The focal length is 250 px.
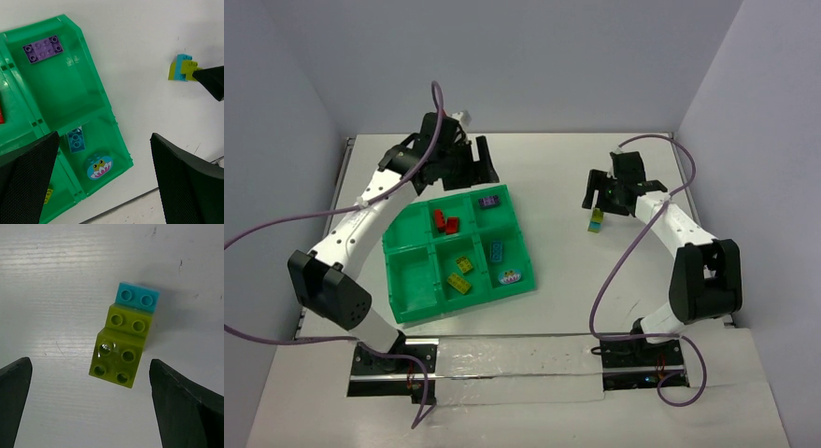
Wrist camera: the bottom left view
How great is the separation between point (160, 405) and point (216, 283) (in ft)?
0.436

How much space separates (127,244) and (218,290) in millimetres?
87

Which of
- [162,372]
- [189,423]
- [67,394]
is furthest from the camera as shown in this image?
[67,394]

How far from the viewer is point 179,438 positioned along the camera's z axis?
0.318ft

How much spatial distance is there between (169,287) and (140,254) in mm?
39

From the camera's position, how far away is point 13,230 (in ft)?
0.770

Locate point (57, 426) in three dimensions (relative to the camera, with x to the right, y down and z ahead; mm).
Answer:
(-63, 104, 286)

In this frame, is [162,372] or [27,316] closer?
[162,372]

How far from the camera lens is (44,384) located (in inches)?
10.81

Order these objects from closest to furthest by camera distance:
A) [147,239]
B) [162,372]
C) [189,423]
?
[189,423]
[162,372]
[147,239]

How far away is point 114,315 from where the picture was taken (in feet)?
0.570

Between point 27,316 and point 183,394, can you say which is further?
point 27,316

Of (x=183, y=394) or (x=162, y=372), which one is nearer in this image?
(x=183, y=394)

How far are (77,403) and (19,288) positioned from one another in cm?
13.8

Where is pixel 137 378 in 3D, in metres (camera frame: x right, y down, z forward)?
(0.025, 0.042, 0.249)

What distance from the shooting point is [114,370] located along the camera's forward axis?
16.6cm

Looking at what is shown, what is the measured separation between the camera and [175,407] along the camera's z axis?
0.331 ft

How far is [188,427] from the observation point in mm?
86

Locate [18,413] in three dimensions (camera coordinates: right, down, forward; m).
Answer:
(-0.049, 0.040, 0.126)

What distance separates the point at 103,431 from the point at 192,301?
0.546ft

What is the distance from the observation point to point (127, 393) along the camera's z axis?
0.840 feet

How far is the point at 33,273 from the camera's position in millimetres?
242
